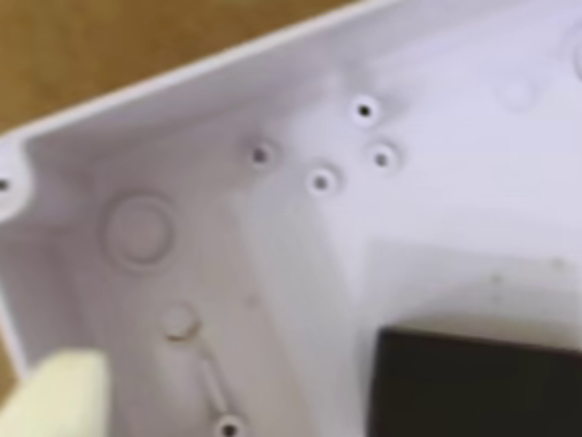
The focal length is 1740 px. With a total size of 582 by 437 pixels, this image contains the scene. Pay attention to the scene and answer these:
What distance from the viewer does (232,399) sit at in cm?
27.8

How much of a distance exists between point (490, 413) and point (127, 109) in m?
0.071

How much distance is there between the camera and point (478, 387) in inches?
10.21

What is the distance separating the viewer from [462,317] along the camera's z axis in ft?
0.906

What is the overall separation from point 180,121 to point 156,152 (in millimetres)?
11

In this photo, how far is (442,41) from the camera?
277 millimetres

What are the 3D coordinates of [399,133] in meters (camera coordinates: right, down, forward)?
(0.018, -0.014, 0.277)

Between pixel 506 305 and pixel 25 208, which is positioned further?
pixel 506 305

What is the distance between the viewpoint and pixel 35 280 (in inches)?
10.00

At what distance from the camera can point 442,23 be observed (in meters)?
0.269

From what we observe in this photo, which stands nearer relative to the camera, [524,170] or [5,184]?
[5,184]

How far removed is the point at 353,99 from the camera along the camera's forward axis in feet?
0.910

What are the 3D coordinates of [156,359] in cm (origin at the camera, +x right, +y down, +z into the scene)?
(-2.2, 2.3, 27.9)

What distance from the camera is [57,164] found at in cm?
25.7

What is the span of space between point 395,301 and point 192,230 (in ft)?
0.114

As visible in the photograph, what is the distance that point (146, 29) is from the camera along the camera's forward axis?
11.16 inches

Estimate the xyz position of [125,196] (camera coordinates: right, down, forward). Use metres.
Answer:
(-0.027, -0.004, 0.279)

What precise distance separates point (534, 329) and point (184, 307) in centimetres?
5.7

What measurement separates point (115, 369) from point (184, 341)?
12mm
